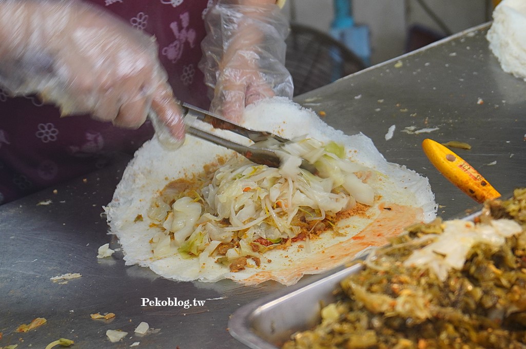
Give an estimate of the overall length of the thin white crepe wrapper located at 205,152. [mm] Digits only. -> 320
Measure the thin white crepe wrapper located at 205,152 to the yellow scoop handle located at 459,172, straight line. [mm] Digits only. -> 301
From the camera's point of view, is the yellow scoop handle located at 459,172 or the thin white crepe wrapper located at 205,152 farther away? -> thin white crepe wrapper
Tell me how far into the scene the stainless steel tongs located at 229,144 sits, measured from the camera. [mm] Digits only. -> 732
